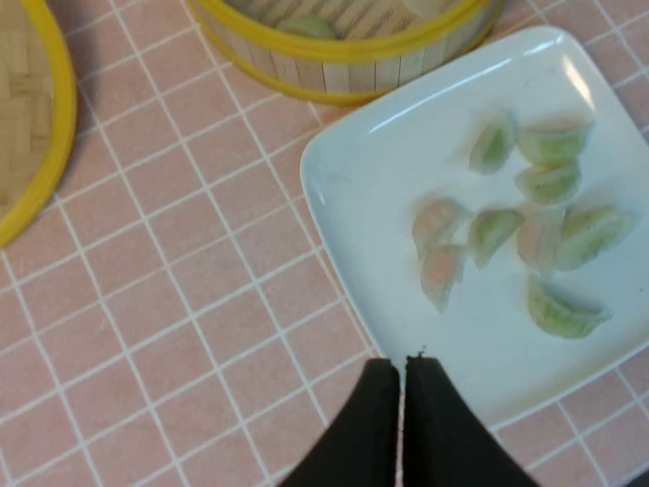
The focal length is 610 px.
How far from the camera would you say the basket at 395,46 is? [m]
0.394 meters.
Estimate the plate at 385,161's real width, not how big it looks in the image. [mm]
237 millimeters.
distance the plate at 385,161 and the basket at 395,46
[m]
0.081 meters.
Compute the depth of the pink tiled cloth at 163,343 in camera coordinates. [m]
0.415 meters.
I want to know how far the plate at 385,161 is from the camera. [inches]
17.3 inches.
